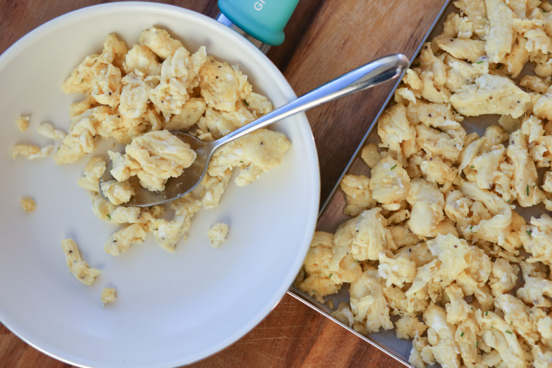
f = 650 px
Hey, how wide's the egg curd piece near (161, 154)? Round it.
0.03 metres
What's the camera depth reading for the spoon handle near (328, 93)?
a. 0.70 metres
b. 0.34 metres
b
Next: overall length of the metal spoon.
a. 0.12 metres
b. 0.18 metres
b
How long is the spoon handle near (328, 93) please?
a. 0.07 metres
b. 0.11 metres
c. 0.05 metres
b
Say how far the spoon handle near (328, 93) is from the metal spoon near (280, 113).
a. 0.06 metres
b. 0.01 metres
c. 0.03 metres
c
